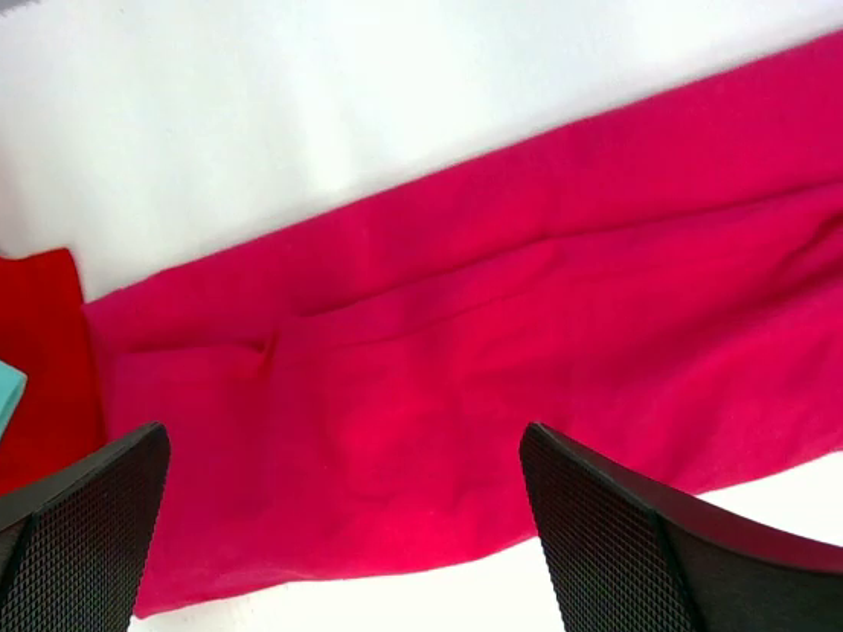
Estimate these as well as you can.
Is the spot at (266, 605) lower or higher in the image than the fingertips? lower
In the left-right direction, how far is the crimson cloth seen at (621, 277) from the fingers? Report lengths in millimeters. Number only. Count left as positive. -117
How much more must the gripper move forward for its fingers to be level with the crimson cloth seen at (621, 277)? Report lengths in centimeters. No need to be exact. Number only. 11
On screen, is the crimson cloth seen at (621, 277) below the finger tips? no
